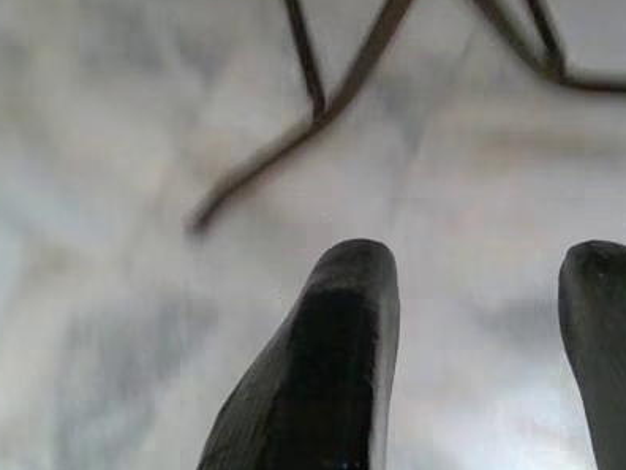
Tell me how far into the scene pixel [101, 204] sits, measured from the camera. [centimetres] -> 88.0 cm
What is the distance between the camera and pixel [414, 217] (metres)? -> 0.790 m
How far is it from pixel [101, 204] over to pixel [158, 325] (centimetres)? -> 19.5 cm
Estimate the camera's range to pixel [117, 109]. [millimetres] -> 915 mm
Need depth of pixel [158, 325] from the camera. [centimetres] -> 79.9 cm
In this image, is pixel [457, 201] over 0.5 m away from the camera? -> Yes
